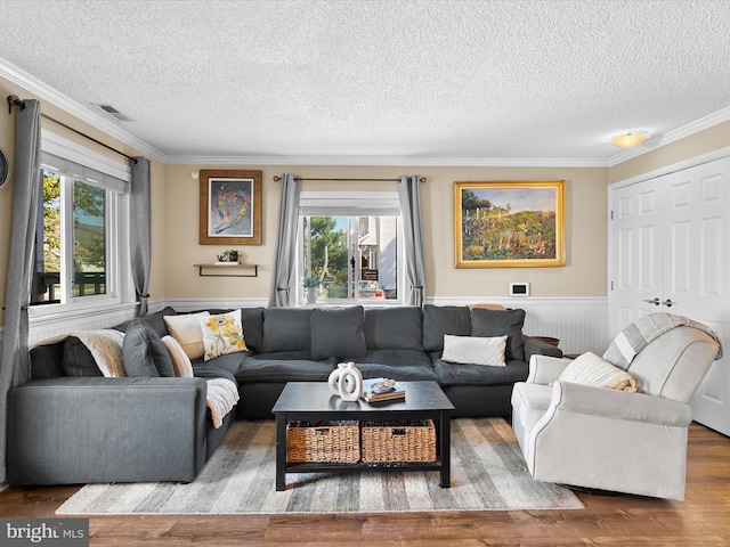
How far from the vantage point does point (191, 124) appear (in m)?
4.17

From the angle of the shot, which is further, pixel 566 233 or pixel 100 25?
pixel 566 233

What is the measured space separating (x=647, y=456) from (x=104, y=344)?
3258mm

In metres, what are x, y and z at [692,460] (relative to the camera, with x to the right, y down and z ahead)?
(2.15, 1.23, 3.32)

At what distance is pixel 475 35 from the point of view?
2.56m

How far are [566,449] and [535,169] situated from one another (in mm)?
3600

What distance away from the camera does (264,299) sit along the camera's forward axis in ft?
18.0

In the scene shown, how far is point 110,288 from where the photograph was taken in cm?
454

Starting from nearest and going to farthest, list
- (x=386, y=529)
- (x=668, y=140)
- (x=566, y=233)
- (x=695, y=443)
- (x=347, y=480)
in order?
1. (x=386, y=529)
2. (x=347, y=480)
3. (x=695, y=443)
4. (x=668, y=140)
5. (x=566, y=233)

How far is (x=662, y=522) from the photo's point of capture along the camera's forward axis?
2.52 m

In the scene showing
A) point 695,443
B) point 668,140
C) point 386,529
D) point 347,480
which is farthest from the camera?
point 668,140

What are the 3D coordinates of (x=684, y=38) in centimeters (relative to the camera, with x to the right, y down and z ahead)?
(163, -120, 258)

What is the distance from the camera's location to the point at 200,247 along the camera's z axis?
5.48 metres

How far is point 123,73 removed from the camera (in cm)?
306

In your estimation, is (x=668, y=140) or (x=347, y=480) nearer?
(x=347, y=480)

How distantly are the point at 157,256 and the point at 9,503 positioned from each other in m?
2.99

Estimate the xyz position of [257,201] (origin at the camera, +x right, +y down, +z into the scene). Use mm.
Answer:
(-1155, -776, 5418)

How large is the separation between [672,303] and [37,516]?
4.77 m

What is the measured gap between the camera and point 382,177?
552 centimetres

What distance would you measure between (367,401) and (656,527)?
1576 mm

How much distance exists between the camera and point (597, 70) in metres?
3.02

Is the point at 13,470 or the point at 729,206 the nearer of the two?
the point at 13,470

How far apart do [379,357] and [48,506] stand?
2610mm
